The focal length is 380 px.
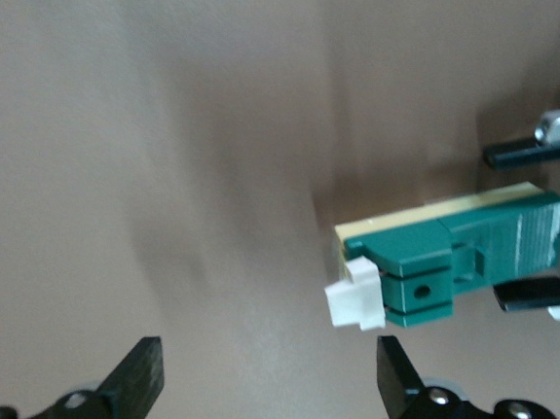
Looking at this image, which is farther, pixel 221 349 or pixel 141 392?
pixel 221 349

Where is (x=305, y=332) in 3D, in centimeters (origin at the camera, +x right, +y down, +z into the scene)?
(1.6, 8.0, 24.2)

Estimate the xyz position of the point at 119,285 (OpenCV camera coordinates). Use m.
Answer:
(-0.091, 0.043, 0.216)

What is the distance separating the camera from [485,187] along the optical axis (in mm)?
213

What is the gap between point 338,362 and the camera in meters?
0.26

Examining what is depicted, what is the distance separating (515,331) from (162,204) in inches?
10.04

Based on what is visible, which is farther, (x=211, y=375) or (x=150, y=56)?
(x=211, y=375)

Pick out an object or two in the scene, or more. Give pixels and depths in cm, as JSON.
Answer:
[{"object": "switch", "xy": [458, 260], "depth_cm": 19.4}]

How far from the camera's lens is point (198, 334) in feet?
0.77

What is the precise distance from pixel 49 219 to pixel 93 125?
0.06 metres

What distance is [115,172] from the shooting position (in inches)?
7.53

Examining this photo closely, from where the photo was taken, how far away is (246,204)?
0.20 metres

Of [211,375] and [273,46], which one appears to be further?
[211,375]

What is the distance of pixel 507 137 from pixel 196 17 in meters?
0.17

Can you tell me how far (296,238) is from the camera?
21.5 cm

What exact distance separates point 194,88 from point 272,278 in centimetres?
11.3

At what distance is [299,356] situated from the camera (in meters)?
0.25

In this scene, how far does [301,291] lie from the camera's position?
0.23m
